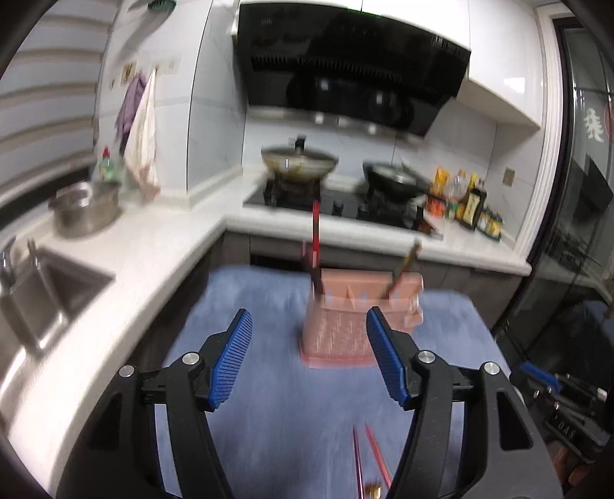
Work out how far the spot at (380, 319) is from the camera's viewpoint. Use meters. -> About 0.104 meters.
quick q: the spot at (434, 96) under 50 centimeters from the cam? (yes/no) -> no
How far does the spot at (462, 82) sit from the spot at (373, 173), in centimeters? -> Estimated: 60.8 centimeters.
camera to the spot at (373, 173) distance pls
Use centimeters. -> It's 88.7 centimeters away.
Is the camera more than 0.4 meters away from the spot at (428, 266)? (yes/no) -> yes
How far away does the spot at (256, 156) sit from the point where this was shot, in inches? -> 46.2 inches from the camera.
